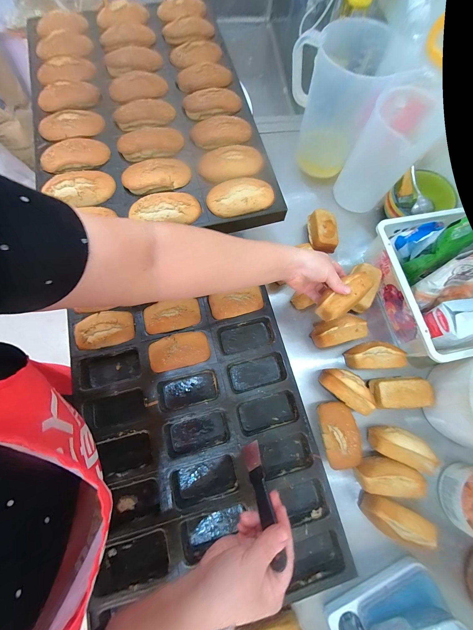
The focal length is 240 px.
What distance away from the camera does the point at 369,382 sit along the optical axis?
0.48m

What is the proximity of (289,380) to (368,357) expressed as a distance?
0.16 metres

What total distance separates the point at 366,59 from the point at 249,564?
0.88 meters

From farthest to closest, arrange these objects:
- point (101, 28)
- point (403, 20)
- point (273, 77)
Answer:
point (273, 77) > point (101, 28) > point (403, 20)

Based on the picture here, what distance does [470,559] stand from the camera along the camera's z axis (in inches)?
16.41

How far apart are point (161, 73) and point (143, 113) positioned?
152 millimetres

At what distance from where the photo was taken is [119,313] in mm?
471

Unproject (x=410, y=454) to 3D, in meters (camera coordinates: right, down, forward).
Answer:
(0.295, 0.237, 0.411)

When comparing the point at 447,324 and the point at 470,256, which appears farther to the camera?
the point at 447,324

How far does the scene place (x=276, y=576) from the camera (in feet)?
0.83

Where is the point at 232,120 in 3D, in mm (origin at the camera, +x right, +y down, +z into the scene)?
(-6, -345, 430)

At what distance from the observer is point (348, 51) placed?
50.8cm

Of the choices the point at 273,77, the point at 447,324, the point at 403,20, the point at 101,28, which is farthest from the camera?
the point at 273,77

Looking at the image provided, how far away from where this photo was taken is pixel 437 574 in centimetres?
45.5

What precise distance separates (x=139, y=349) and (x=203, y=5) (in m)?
0.78

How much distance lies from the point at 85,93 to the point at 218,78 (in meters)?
0.26

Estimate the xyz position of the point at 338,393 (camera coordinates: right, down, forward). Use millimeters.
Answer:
(187, 146, 447)

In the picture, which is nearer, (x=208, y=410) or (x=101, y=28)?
(x=208, y=410)

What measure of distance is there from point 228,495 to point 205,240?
0.40 meters

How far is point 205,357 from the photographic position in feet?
1.49

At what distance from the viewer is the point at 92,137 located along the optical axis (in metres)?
0.43

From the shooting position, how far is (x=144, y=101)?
17.72 inches

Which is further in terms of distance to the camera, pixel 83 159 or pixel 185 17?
pixel 185 17
